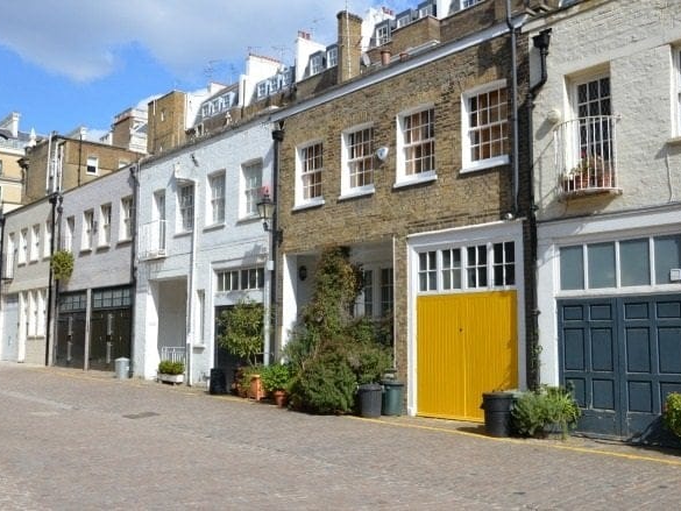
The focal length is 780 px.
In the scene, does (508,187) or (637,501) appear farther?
(508,187)

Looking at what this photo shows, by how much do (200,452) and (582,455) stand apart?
5.30 m

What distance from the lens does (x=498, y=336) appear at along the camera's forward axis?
1351cm

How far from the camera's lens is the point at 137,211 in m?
25.7

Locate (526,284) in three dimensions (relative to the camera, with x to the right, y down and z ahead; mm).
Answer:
(3150, 492, 13099)

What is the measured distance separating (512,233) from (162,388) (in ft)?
38.8

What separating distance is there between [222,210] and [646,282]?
13113 millimetres

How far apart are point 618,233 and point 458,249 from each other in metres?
3.41

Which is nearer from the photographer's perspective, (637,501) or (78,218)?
(637,501)

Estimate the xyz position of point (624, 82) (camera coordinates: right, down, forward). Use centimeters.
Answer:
(438, -268, 1192)

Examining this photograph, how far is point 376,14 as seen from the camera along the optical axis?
43844 mm

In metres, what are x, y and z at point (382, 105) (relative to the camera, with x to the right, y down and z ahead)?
(0.89, -3.18, 16.45)

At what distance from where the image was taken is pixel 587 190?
1187 centimetres

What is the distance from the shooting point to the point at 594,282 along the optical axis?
1216 centimetres

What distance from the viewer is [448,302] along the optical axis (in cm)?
1457

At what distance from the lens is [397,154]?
15.9 m

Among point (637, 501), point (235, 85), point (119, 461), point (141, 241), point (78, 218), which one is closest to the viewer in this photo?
point (637, 501)

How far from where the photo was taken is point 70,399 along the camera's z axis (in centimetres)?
1821

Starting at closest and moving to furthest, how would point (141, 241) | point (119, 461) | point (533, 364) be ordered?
1. point (119, 461)
2. point (533, 364)
3. point (141, 241)

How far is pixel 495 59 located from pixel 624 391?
6.24 metres

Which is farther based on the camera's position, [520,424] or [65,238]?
[65,238]

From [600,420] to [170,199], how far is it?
15.8 m

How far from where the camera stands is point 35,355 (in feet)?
107
